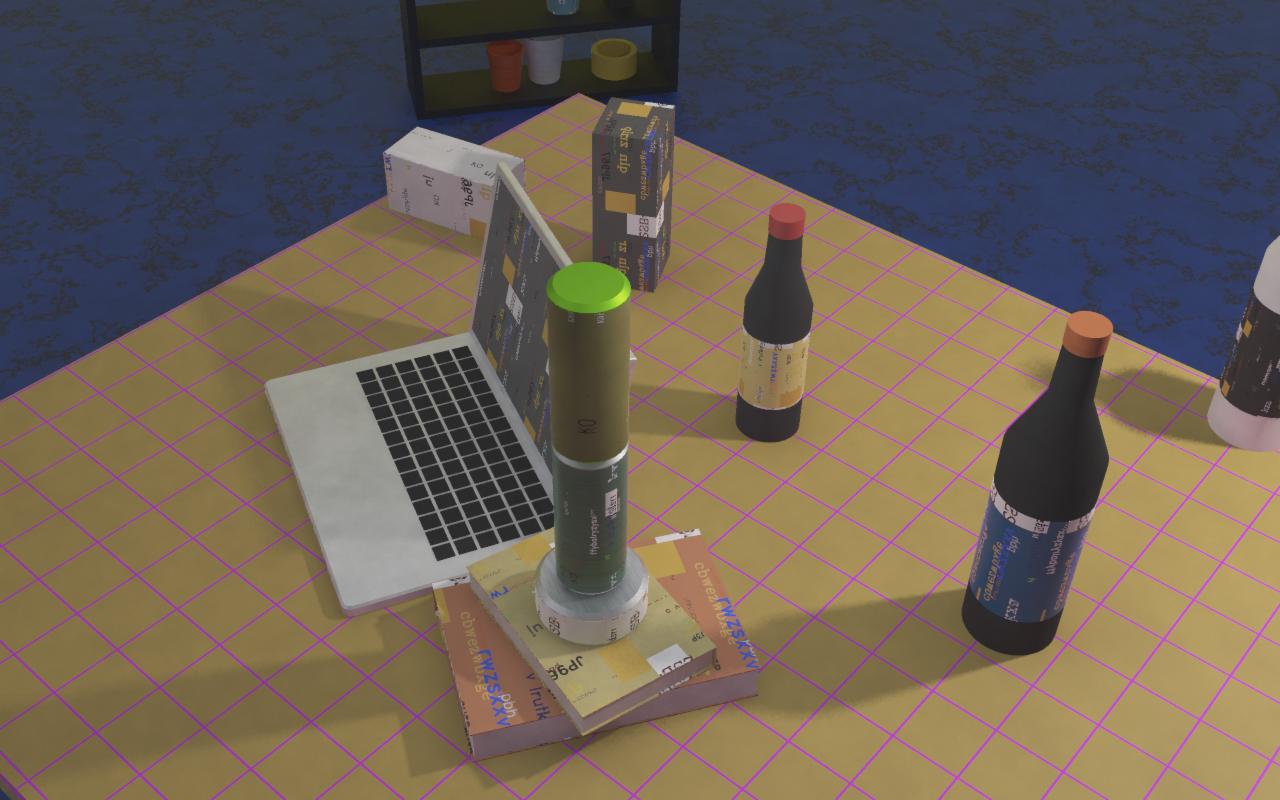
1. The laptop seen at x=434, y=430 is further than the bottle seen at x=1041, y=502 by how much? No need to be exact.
The extra depth of the laptop seen at x=434, y=430 over the bottle seen at x=1041, y=502 is 0.3 meters.
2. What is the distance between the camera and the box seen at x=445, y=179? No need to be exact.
The picture puts the box seen at x=445, y=179 at a depth of 1.5 meters.
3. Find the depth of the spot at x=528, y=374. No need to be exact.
From where the picture was taken, the spot at x=528, y=374 is about 1.3 meters away.
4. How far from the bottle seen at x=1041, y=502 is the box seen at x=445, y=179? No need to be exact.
A string stretched from the box seen at x=445, y=179 to the bottle seen at x=1041, y=502 would measure 0.8 meters.
